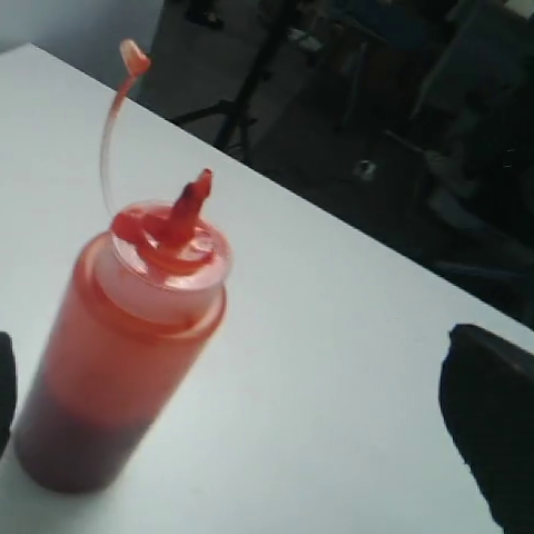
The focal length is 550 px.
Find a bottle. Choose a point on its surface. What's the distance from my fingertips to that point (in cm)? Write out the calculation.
Where the fingertips would meet: at (232, 388), depth ≈ 12.0 cm
Bottle: at (141, 310), depth ≈ 21.1 cm
Forward = object depth - fingertip depth = 21.1 - 12.0 = 9.1 cm
Right of the fingertips ≈ -3.4 cm
Down from the fingertips ≈ -0.5 cm
Total distance = √(forward² + right² + down²) = √(9.1² + (-3.4)² + (-0.5)²) = 9.7 cm
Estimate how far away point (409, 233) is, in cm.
232.1
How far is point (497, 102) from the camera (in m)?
2.188
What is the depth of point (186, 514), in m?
0.321
